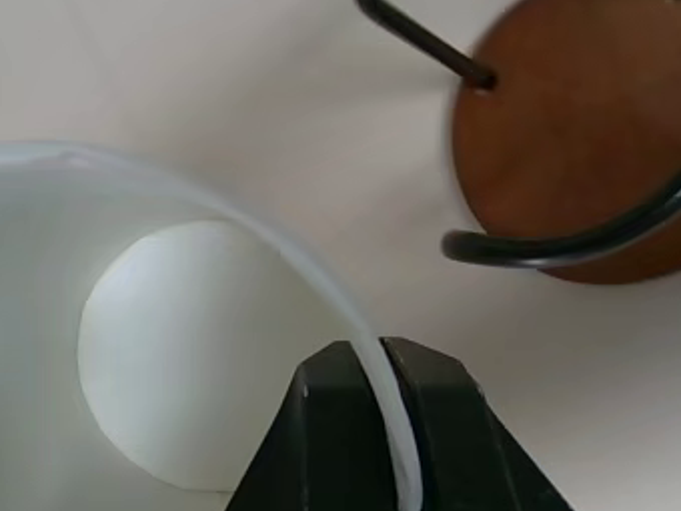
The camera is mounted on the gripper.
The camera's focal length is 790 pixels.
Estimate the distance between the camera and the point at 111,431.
0.137 meters
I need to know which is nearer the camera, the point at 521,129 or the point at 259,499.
the point at 259,499
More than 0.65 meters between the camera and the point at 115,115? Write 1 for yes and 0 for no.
0
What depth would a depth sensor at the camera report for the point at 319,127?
0.272 meters
